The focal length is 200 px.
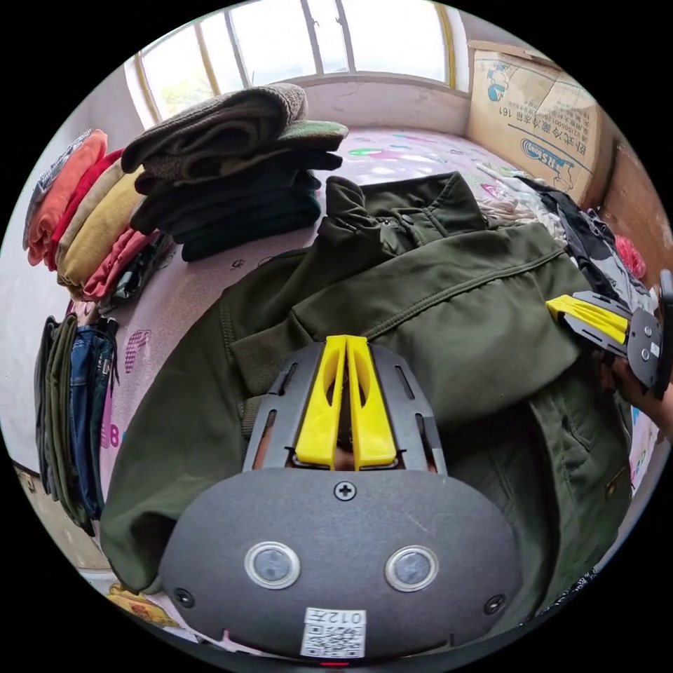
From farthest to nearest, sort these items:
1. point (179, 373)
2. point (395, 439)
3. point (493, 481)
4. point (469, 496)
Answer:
1. point (179, 373)
2. point (493, 481)
3. point (395, 439)
4. point (469, 496)

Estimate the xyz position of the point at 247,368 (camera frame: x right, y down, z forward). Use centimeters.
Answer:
(-8.6, 2.5, 16.9)

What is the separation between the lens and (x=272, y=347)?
18.1 centimetres

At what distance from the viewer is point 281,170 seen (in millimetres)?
213

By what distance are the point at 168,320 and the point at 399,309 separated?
1.193ft

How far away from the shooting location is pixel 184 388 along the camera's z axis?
0.579ft

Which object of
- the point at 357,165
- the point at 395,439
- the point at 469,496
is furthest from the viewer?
the point at 357,165

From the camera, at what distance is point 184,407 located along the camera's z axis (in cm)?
17.0

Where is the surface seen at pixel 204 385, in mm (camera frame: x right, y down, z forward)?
(-141, 46, 173)

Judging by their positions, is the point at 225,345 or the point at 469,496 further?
the point at 225,345

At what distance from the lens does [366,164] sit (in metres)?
0.483

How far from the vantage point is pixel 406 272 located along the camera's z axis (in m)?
0.189

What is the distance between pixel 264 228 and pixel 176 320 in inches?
8.76

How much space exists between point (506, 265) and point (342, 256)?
203 mm

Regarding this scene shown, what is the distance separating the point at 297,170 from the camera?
220 millimetres

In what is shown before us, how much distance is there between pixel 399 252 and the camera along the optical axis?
0.746 ft

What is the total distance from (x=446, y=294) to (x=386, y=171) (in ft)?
1.739

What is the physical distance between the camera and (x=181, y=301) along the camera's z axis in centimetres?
27.8

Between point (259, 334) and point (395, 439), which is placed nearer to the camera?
point (395, 439)

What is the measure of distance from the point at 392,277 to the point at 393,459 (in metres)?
0.172

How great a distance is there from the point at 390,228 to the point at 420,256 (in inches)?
3.65

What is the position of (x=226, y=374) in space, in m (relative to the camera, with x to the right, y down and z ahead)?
(-0.110, 0.032, 0.169)

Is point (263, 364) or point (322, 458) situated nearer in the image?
point (322, 458)
